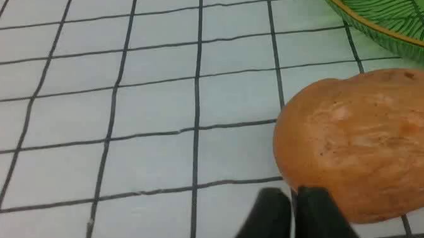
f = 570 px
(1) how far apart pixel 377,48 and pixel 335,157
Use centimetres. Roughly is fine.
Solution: About 14 centimeters.
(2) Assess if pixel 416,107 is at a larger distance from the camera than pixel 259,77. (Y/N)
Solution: N.
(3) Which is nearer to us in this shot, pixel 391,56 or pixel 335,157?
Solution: Pixel 335,157.
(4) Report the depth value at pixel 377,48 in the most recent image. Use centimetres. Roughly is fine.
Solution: About 34 centimeters.
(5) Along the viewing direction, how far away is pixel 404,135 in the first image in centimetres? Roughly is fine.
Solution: About 22 centimeters.
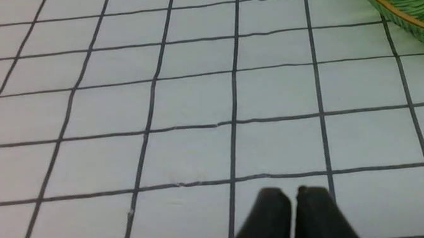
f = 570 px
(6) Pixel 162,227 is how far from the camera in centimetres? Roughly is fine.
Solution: About 27 centimeters.
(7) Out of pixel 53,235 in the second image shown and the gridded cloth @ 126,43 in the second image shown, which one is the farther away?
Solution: The gridded cloth @ 126,43 in the second image shown.
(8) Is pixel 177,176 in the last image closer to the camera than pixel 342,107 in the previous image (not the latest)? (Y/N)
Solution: N.
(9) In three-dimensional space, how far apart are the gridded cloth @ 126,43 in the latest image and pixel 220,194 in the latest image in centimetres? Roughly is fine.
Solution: About 14 centimeters.
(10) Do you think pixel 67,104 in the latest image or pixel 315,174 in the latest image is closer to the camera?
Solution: Pixel 315,174 in the latest image.
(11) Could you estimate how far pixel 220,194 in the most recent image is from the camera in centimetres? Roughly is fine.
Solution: About 28 centimeters.
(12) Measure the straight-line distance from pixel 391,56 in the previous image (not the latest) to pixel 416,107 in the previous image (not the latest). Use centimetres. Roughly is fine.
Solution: About 11 centimeters.
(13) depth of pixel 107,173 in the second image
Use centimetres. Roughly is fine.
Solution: About 30 centimeters.
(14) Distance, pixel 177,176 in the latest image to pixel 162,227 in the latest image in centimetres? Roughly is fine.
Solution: About 3 centimeters.
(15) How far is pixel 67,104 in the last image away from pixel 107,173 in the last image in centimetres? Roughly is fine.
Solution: About 6 centimeters.
